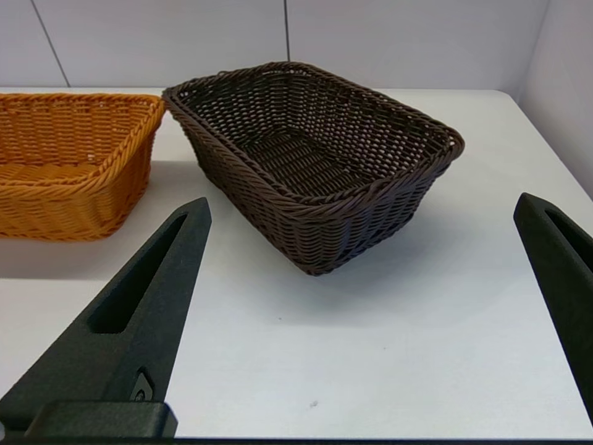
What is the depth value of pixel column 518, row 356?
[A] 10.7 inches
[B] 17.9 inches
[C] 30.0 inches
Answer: A
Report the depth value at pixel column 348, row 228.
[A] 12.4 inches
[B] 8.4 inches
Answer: A
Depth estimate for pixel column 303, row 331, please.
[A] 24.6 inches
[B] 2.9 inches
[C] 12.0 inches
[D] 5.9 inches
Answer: C
